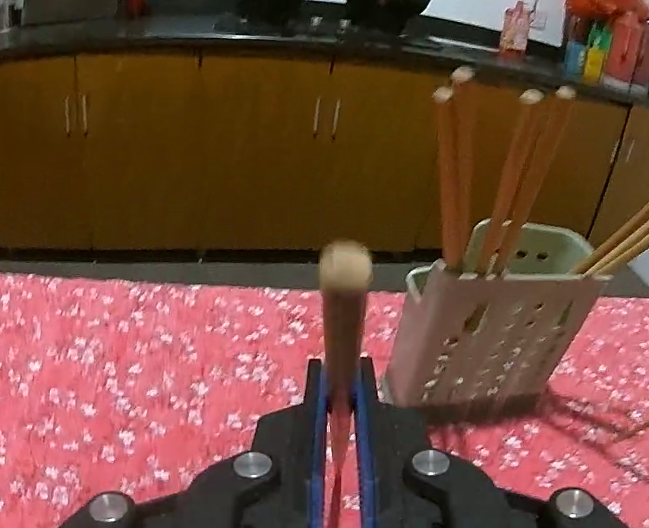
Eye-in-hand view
[INFO] farther object (the spot at (423, 494) | the spot at (634, 482)): The spot at (634, 482)
[INFO] the spot at (376, 220) depth estimate: 5.2 ft
[INFO] the spot at (514, 59) z-depth: 5.2 ft
